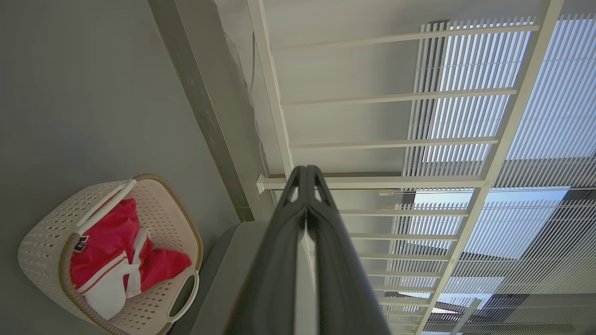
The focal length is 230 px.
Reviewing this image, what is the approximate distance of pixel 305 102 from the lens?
82.8 centimetres

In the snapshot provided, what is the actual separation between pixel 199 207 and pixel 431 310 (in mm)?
1567

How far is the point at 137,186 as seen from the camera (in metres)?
0.431

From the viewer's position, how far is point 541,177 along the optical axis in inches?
39.53

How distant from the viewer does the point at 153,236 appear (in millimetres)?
519

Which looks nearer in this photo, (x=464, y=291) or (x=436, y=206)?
(x=436, y=206)

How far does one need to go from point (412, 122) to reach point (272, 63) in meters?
0.566

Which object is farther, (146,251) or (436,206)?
(436,206)

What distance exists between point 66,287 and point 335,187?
35.18 inches

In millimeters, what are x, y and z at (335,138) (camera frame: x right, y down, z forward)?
(191, -109, 1141)

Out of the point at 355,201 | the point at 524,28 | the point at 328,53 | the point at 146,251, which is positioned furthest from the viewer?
the point at 355,201

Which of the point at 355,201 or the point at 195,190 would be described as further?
the point at 355,201

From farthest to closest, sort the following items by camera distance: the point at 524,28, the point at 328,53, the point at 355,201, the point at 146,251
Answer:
the point at 355,201, the point at 328,53, the point at 524,28, the point at 146,251

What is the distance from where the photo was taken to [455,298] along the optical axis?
1.553 metres

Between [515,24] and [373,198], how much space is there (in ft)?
2.821

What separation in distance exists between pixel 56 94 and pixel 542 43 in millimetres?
1179

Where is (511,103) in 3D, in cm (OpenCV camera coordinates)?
(72.0, -19.2, 74.0)

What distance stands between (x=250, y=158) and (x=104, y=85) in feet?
1.956

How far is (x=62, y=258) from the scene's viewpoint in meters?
0.257

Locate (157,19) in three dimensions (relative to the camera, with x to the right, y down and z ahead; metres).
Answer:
(-0.371, -0.372, 0.581)

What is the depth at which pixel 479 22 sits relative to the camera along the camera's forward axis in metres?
0.700

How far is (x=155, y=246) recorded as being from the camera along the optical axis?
1.723 ft

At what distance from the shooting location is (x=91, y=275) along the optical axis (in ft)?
1.159
